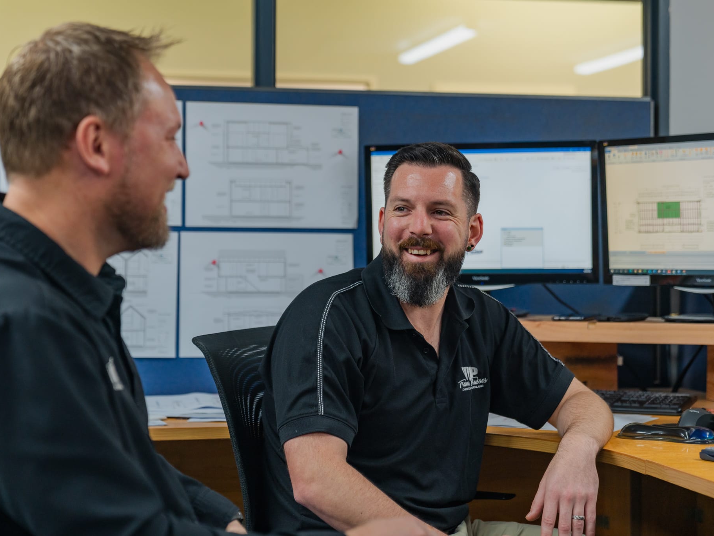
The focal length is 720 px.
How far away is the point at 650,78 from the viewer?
225 cm

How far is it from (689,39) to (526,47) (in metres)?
0.80

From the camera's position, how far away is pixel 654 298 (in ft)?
6.92

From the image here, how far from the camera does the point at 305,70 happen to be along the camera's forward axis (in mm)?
2413

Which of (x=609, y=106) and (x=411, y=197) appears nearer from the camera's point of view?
(x=411, y=197)

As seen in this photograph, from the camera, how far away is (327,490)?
3.64 ft

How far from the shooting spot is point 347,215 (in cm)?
208

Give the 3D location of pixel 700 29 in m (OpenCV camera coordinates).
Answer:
(1.00, -0.69, 2.13)

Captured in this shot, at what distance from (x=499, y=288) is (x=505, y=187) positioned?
28 centimetres

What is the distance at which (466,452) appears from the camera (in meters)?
1.38

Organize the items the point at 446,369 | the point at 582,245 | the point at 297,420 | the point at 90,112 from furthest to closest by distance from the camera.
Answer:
1. the point at 582,245
2. the point at 446,369
3. the point at 297,420
4. the point at 90,112

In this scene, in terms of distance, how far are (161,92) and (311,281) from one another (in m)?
1.35

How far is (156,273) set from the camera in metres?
2.00

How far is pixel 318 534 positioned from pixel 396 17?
2.29 m

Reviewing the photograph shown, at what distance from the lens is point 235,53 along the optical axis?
7.51 ft

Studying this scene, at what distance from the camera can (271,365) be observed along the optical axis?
131 cm

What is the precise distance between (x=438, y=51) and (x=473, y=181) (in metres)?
1.28

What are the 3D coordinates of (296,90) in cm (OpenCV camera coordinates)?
(-17, -51, 208)

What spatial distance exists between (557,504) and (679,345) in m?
1.04

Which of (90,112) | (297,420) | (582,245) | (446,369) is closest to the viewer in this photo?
(90,112)

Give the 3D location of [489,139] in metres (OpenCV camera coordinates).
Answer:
(0.40, -0.38, 2.17)

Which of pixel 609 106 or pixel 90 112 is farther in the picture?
pixel 609 106

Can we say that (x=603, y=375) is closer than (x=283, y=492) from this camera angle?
No
